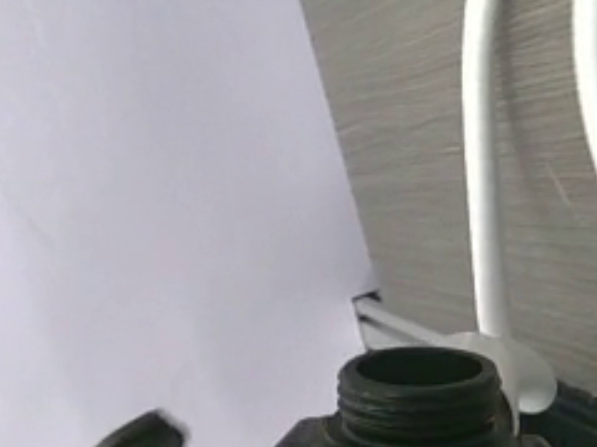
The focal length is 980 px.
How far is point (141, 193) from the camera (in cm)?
72.4
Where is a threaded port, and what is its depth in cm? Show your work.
Pixel: (410, 400)
Edges: (340, 400), (503, 400)
Apparent size = 503 - 340 = 163 px
Physical size ≈ 2.1 cm
Depth = focal length · physical size / apparent size = 980 · 2.1 / 163 = 12.6 cm
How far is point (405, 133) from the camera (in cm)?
57.0
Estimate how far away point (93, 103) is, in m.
0.701
